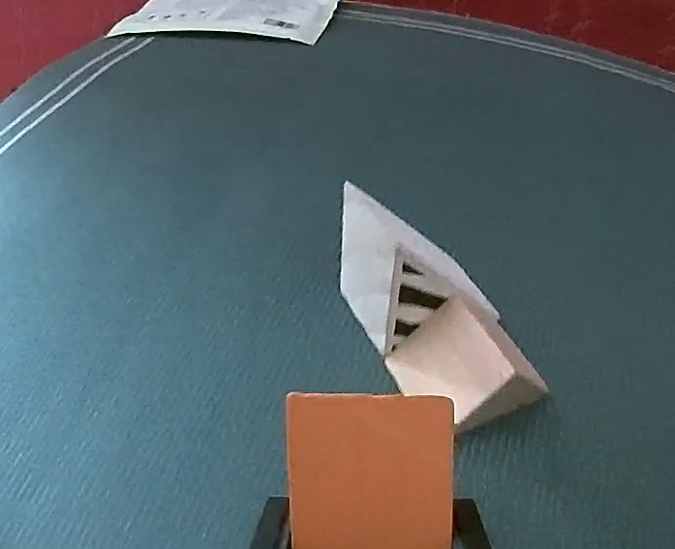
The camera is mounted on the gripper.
depth to point x=669, y=440 - 15 cm.
camera depth of point x=455, y=235 - 21 cm.
viewer distance to point x=566, y=463 - 14 cm.
point x=599, y=196 farther than point x=290, y=521 by - 14 cm.
